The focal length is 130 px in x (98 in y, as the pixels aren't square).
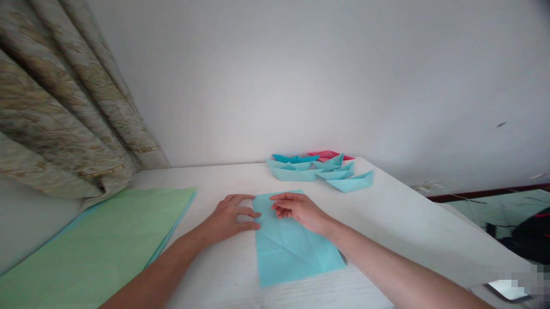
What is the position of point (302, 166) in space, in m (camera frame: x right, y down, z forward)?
(0.116, 0.076, 0.489)

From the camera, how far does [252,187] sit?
0.42 metres

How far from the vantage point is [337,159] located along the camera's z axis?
1.680 feet

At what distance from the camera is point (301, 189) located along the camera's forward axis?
1.322ft

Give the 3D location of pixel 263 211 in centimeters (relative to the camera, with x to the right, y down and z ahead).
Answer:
(-1.9, 20.1, 33.0)

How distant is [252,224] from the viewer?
288mm

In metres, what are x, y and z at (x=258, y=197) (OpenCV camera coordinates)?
(-0.035, 0.176, 0.375)

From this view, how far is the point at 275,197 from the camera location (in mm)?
334

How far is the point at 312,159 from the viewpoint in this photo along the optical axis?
53.5 centimetres

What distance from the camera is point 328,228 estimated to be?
0.791 ft

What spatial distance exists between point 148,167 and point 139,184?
0.08 metres

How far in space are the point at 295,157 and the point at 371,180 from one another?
27.2 cm

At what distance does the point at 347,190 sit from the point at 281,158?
0.26m

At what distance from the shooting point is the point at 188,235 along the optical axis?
0.24m

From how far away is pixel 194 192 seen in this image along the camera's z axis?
1.285ft

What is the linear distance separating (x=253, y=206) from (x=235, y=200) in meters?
0.06
